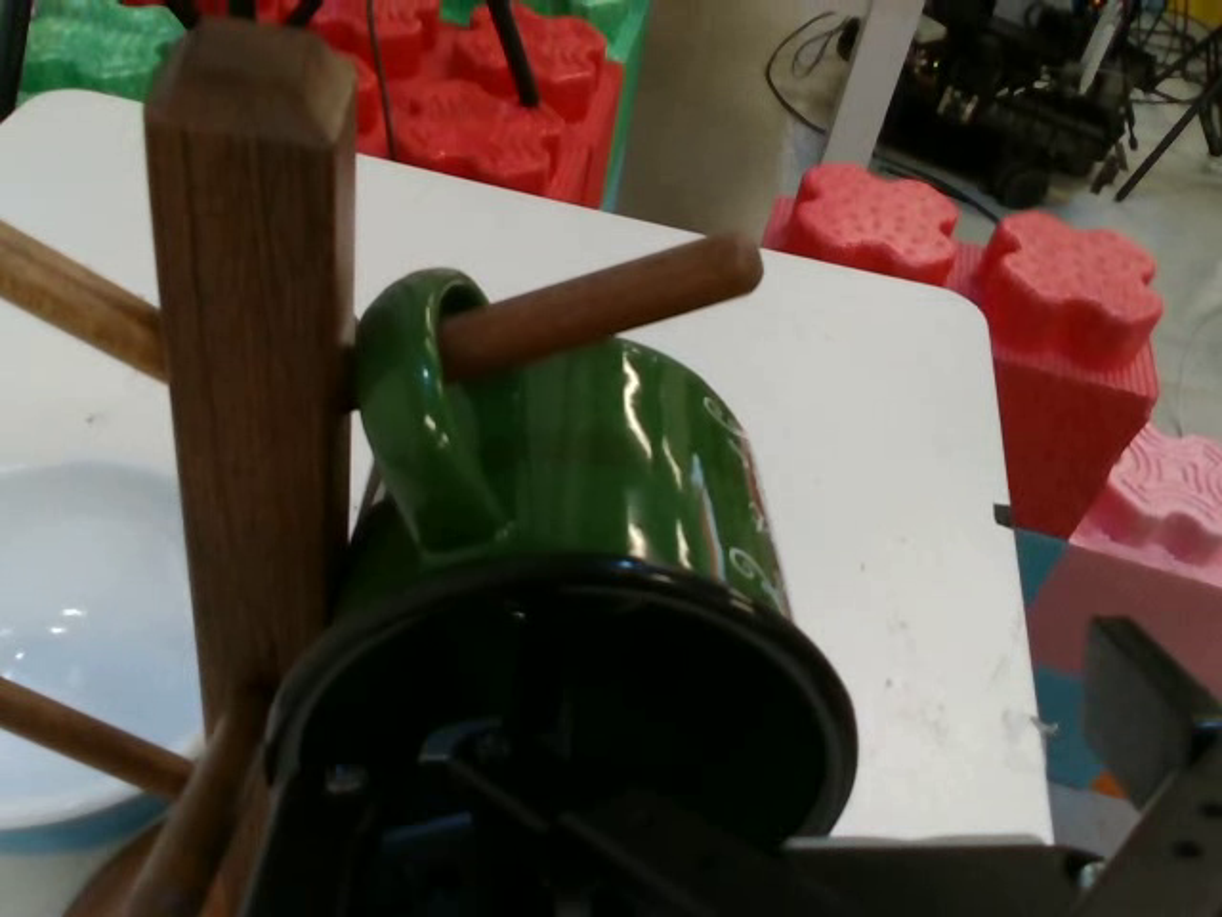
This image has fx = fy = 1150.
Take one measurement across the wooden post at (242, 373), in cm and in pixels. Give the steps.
Actual size ≈ 2.2 cm
Edge pixels: (170, 373), (342, 373)
Apparent size = 342 − 170 = 172 px
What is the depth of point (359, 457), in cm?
53.4
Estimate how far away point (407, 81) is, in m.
0.98
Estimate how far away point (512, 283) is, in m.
0.65
